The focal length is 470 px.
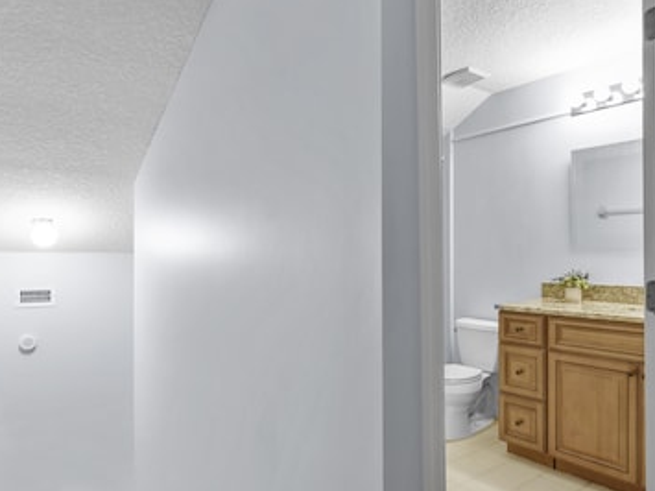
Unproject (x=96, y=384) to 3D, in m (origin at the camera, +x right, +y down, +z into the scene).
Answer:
(-1.69, 1.03, 3.61)

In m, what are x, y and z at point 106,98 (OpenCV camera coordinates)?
(-1.02, -0.68, 2.29)

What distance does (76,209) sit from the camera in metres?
3.07

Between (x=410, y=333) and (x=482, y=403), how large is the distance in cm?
288

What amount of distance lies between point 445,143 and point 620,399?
241 centimetres

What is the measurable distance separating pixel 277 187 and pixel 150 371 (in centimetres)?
189

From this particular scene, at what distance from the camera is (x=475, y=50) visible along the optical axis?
9.55ft

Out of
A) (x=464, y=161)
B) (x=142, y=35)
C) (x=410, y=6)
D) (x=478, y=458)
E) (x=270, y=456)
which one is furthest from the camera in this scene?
(x=464, y=161)

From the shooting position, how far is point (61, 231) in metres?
3.28

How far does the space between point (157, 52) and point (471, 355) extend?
2.95m

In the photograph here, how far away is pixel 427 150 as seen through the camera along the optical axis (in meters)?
1.20

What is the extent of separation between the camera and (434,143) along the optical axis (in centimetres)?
120

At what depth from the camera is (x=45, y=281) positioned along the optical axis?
11.5ft

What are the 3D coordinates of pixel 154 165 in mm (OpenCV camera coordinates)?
(-922, -431, 2636)

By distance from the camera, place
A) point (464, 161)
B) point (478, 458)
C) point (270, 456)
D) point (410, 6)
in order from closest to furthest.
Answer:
1. point (410, 6)
2. point (270, 456)
3. point (478, 458)
4. point (464, 161)

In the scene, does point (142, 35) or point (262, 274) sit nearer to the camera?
point (262, 274)

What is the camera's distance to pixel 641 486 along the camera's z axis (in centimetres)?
230

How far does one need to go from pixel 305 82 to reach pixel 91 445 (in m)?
3.32

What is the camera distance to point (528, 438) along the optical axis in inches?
112

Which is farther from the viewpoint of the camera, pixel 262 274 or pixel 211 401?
pixel 211 401

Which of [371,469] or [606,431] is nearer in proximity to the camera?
[371,469]

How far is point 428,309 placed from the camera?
1.19m

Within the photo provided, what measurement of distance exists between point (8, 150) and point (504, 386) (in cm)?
311
